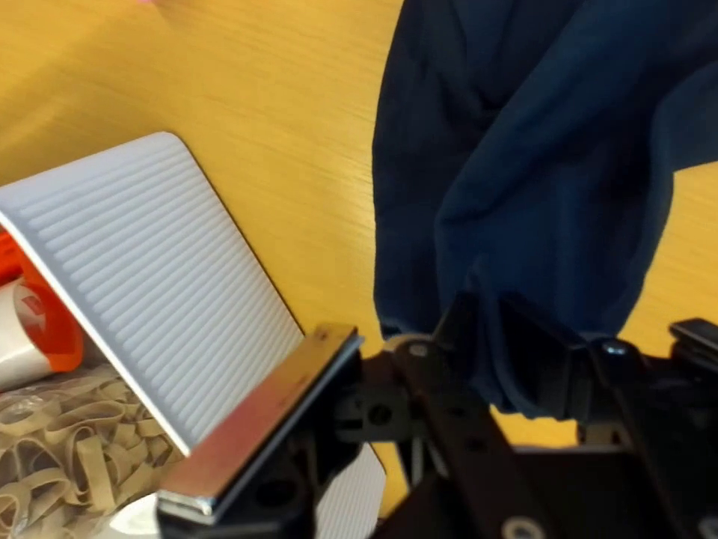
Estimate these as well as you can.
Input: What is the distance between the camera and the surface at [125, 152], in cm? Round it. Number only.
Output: 38
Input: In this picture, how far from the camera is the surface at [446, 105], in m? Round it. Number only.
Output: 0.33
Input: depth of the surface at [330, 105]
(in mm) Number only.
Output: 376
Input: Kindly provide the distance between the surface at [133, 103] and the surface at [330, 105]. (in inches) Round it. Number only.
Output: 6
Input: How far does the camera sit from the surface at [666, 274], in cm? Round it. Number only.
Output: 35
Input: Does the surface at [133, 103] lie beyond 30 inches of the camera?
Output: Nope
